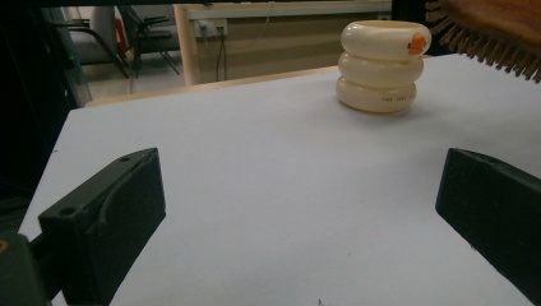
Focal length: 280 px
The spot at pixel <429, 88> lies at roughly 43.5 cm from the camera.
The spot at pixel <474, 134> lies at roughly 30.4 cm from the camera.
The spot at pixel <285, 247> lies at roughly 17.3 cm from the camera.
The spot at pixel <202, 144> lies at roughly 28.8 cm from the camera.
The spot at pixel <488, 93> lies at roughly 41.2 cm from the camera.
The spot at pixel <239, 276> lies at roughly 15.6 cm from the camera.
